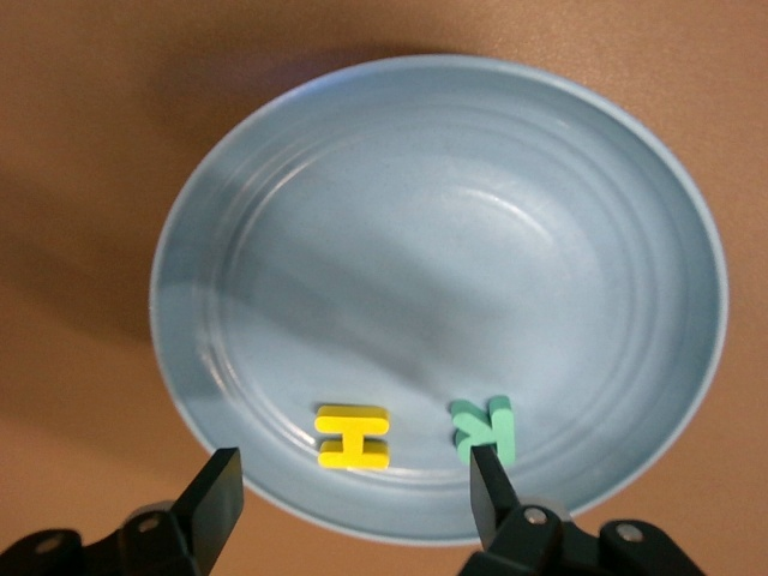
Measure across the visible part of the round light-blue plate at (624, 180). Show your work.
Real span ≈ 18.8 cm
Edges: (162, 372), (713, 224)
Apparent span = sqrt((713 - 162)^2 + (372 - 224)^2) = 571 px
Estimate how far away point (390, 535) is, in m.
0.205
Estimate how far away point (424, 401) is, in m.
0.192
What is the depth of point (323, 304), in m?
0.175
